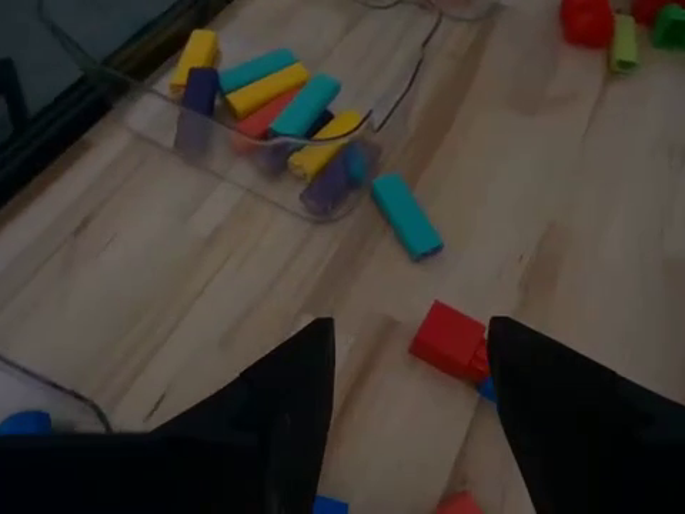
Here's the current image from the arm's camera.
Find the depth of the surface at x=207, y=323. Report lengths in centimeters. 32.8
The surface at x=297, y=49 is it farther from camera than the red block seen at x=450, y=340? yes
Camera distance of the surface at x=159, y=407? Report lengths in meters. 0.301
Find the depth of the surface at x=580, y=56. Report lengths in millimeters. 462
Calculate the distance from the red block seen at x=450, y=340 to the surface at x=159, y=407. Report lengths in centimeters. 19.0
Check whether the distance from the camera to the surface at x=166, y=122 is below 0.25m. no
